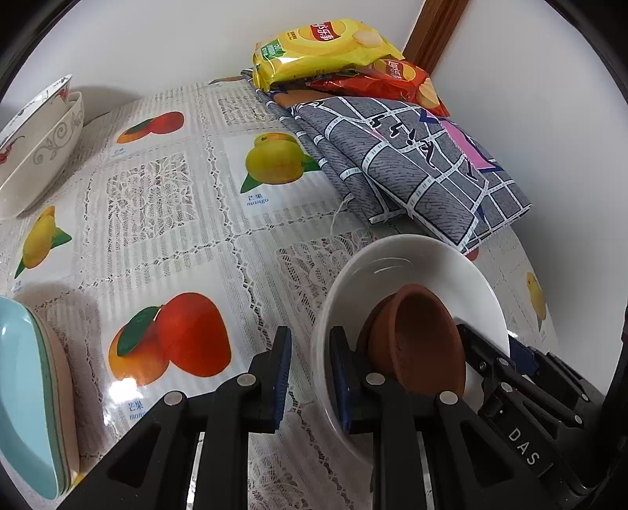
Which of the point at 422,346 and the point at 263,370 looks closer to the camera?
the point at 263,370

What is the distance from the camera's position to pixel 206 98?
22.8 centimetres

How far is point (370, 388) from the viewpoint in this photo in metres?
0.071

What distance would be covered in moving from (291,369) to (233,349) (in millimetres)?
36

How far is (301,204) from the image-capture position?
18.3 cm

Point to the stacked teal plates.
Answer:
(24, 385)

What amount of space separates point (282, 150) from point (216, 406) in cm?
20.4

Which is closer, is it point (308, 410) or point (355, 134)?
point (308, 410)

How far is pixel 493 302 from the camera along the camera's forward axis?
0.116m

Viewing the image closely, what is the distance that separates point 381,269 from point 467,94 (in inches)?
18.99

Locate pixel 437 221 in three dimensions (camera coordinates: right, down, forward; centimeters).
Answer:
(8.0, -3.2, 13.4)

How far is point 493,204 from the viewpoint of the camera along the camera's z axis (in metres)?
0.216

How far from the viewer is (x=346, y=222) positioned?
0.182 meters

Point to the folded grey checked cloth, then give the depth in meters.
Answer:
(412, 165), 0.145 meters

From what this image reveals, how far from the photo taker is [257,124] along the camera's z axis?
0.708 feet

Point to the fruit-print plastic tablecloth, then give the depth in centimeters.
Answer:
(177, 196), 16.3 centimeters

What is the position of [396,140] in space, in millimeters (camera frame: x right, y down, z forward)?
(83, -127, 195)

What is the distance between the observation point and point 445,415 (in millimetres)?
56

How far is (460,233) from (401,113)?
161 mm

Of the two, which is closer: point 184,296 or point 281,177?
point 184,296
